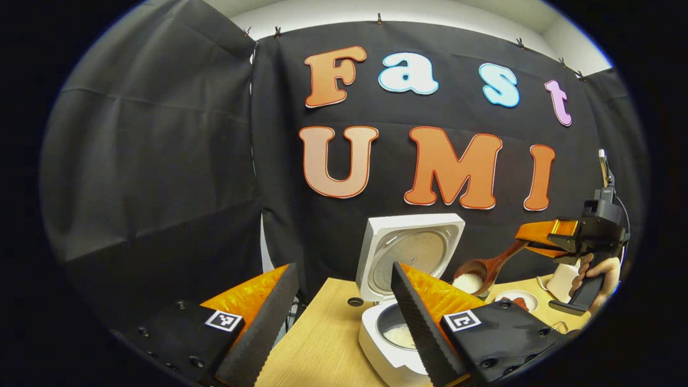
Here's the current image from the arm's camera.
### Tell me how far into the scene point (379, 168) sits, measured from the camera. (in inches) Return JSON.
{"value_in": 28.3}

### am i right that point (244, 262) is further from camera than point (272, 230)
Return JSON.
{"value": false}

### need distance point (445, 43) to point (244, 262)
(in inches) Return JSON.
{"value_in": 54.4}

### depth from camera for point (351, 338)
(in inches) Return JSON.
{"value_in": 17.3}

### Need depth of point (226, 103) from the camera. (in inches) Return JSON.
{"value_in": 25.4}

### Let me check the distance from point (226, 103) to point (272, 230). (in inches) Return JSON.
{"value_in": 26.4}

### Tell me how far into the scene point (447, 187) sits, measured from the camera. (in inches) Return JSON.
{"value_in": 25.9}

